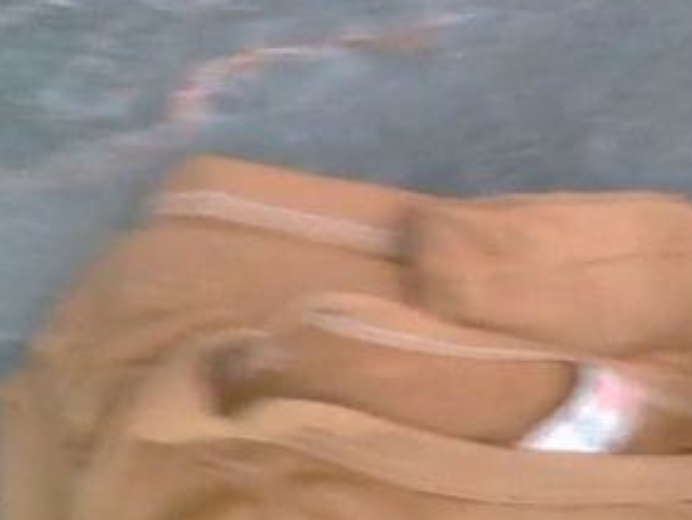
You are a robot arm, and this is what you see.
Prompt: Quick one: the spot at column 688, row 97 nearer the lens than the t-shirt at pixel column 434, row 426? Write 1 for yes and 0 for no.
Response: 0

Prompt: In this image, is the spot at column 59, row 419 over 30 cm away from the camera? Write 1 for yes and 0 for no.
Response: 0

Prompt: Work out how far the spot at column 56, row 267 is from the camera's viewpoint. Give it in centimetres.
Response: 22.5 cm

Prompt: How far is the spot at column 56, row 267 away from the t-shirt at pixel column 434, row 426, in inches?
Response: 3.7 in

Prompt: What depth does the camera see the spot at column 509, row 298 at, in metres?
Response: 0.234 m

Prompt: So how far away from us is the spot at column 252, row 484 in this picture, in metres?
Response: 0.199 m

